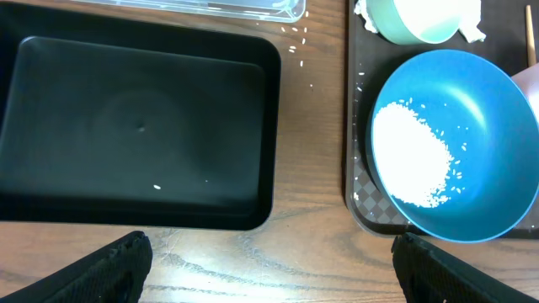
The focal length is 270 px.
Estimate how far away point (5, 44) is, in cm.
25.3
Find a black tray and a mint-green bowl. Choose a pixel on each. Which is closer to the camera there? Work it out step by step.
Black tray: at (139, 99), depth ≈ 27.6 cm
Mint-green bowl: at (424, 26), depth ≈ 33.1 cm
Depths: 27.6 < 33.1
Closer: black tray
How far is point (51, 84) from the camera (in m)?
0.263
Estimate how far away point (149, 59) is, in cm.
28.1
